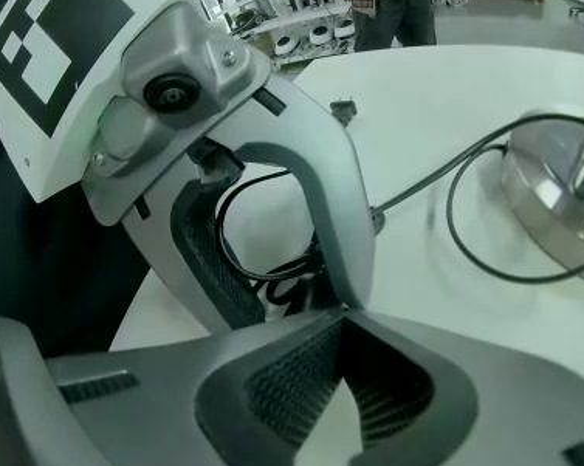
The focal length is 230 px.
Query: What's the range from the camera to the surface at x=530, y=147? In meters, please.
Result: 0.093
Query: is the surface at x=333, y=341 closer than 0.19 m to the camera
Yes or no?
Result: yes
